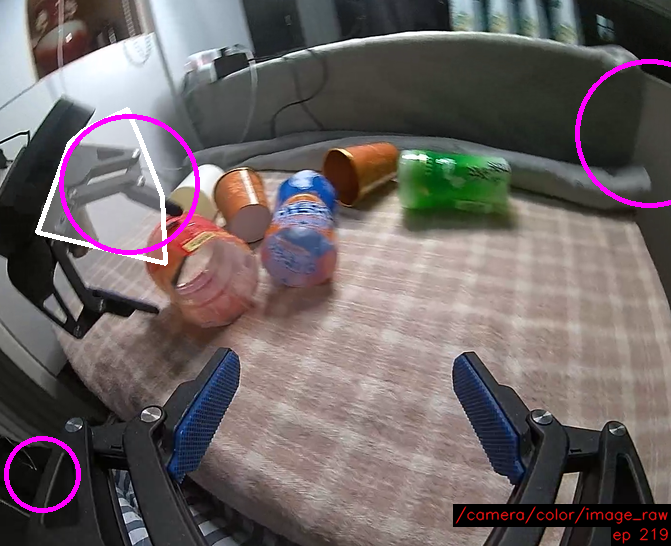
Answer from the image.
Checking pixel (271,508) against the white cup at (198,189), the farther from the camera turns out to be the white cup at (198,189).
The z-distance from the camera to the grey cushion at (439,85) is 33 cm.
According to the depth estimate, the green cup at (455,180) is 27 cm from the camera.
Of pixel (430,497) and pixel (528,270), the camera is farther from pixel (528,270).
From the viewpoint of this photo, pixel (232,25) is 60 cm away.
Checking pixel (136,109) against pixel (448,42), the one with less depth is pixel (448,42).
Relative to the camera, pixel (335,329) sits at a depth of 23 cm.
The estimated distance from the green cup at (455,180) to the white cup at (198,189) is 32 cm.
